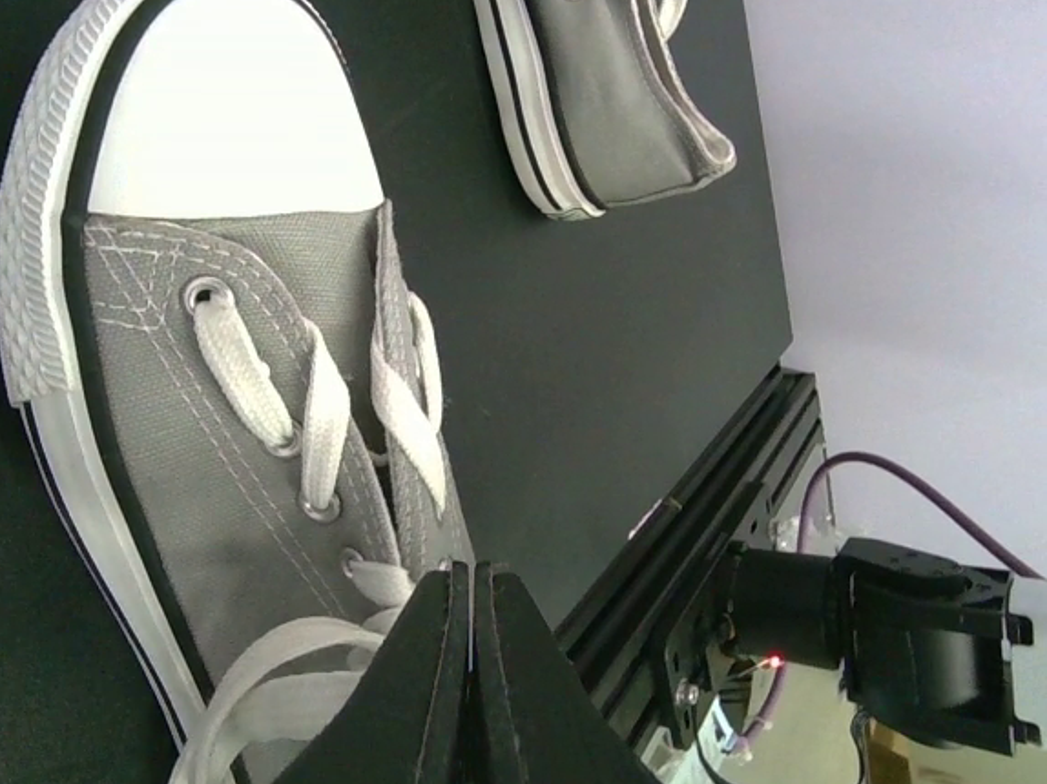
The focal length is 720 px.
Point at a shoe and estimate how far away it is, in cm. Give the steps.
Pixel: (221, 363)
Edge pixels: (27, 433), (420, 301)
Span in the image = sqrt((420 - 27)**2 + (433 - 301)**2) = 415 px
Actual span ~ 8.4 cm
Distance from the camera = focal length * actual span / span in the image = 720 * 8.4 / 415 = 14.6 cm
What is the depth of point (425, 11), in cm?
25.5
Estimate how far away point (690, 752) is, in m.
0.389
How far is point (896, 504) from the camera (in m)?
0.646
